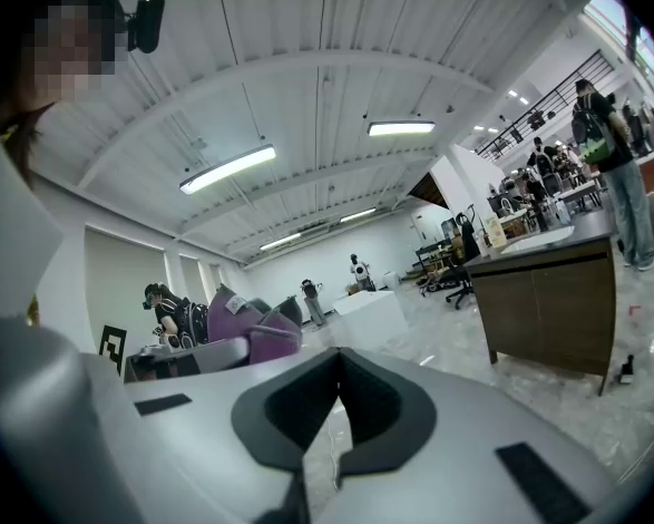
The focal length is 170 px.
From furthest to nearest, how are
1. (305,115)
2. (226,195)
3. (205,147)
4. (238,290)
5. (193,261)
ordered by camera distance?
(238,290), (193,261), (226,195), (305,115), (205,147)

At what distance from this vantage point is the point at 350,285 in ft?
15.47

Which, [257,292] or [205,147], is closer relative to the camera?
[205,147]

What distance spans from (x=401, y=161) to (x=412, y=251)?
9.160 ft

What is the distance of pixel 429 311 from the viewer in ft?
7.48

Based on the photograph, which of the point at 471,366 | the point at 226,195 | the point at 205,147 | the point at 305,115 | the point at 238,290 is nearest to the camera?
the point at 471,366

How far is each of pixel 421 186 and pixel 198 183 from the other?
5505 mm

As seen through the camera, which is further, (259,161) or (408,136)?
(408,136)

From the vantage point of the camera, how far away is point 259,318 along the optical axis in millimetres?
187

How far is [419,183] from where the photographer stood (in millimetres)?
4465

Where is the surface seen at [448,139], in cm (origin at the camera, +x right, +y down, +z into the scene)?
(253.5, -263.8, 262.0)

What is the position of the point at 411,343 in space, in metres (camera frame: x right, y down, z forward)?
(0.965, 0.945, 1.682)

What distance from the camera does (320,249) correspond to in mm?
4835

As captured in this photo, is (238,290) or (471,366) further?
(238,290)

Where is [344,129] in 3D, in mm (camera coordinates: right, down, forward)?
(238, -1968, 2135)

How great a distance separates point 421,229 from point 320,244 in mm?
3235

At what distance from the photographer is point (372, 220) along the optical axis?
492.2cm

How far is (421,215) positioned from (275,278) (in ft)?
16.14

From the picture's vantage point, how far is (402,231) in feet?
16.20

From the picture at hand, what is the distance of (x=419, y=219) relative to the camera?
4877mm

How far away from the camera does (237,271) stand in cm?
479.6

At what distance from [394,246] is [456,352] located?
13.331 feet

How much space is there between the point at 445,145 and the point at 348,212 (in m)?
2.97
